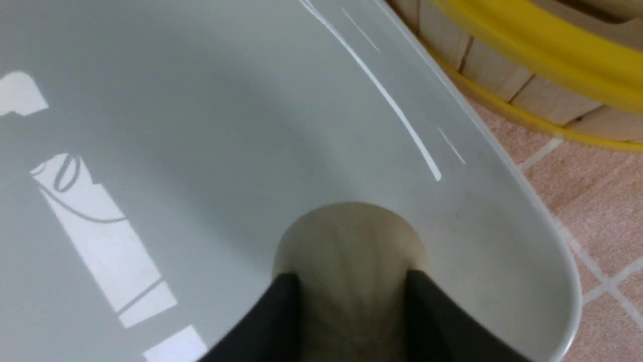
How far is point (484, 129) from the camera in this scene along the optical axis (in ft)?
0.47

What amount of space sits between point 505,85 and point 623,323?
0.09 metres

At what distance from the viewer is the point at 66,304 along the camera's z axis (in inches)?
7.62

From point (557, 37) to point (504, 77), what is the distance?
0.03 meters

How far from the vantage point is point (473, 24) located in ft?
0.36

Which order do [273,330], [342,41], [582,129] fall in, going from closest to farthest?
[273,330] < [582,129] < [342,41]

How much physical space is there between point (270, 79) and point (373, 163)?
51 mm

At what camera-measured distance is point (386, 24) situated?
0.498 ft

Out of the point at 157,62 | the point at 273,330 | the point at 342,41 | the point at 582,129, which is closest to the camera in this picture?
the point at 273,330

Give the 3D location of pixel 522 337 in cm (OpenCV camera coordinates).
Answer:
(6.0, 4.7, 14.5)

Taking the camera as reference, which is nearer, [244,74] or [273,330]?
[273,330]

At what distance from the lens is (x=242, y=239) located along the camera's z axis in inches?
7.02

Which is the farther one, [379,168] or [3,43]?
[3,43]

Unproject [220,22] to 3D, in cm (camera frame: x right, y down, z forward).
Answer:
(-4.3, -6.5, 17.7)

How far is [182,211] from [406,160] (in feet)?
0.30

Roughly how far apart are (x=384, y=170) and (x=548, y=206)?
59mm

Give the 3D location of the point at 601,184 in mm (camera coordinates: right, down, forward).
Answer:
(93, -2, 158)

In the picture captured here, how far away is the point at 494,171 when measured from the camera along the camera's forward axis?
0.472 ft

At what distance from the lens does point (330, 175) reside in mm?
170

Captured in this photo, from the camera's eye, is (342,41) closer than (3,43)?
Yes

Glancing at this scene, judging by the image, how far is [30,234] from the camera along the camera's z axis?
19.7cm

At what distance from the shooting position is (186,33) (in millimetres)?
181

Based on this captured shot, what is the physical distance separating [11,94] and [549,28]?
0.21 m
